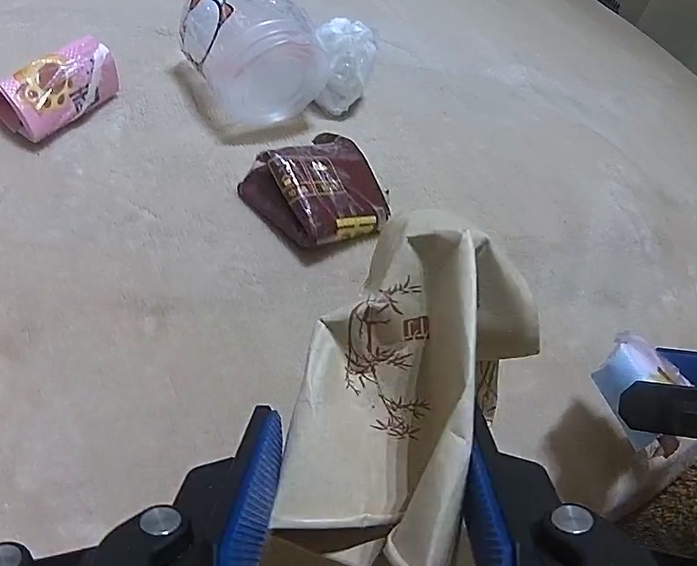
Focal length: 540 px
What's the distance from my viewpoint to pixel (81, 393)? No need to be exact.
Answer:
17 centimeters.
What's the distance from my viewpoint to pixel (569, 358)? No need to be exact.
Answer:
26 centimeters.
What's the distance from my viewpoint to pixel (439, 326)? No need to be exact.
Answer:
11 centimeters.
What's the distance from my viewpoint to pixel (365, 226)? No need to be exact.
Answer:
25 centimeters.
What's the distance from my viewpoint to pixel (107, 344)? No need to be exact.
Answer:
18 centimeters.
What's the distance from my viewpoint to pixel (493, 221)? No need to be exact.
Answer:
30 centimeters.
